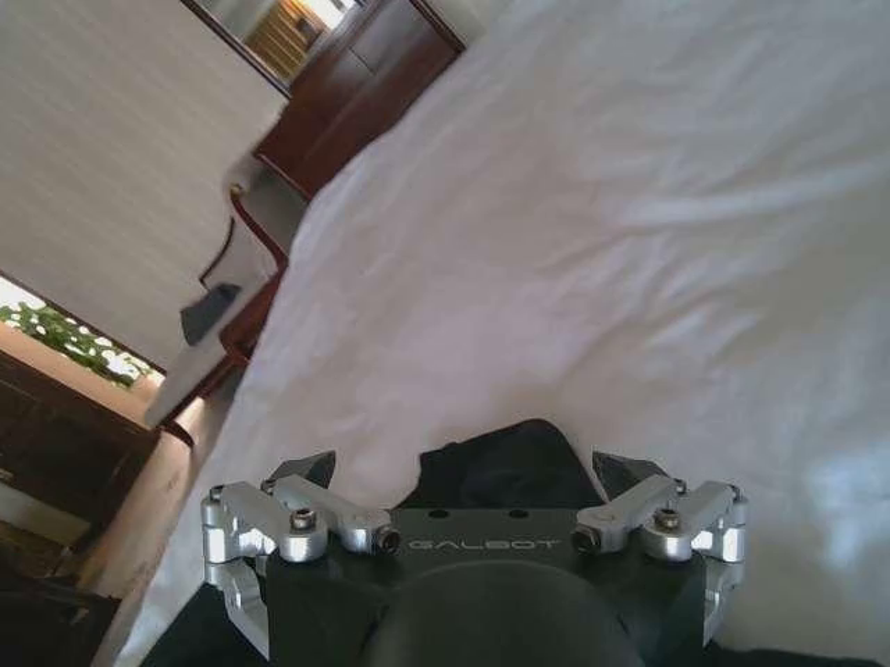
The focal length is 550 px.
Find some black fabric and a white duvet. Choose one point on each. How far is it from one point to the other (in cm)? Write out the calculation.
Black fabric: pixel (199, 316), depth ≈ 349.0 cm
White duvet: pixel (616, 235), depth ≈ 37.5 cm
Gap in the image plane ≈ 165.8 cm
Depth gap = 349.0 - 37.5 = 311.5 cm
Distance = sqrt(gap in the image plane^2 + depth gap^2) = sqrt(165.8^2 + 311.5^2) = 352.9 cm
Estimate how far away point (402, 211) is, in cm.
77.1
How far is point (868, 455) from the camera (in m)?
0.189
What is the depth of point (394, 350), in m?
0.512
